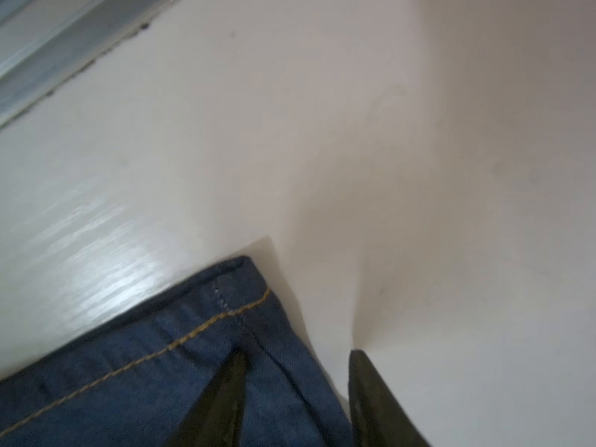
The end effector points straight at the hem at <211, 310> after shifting 1 inch to the left and 1 inch up.
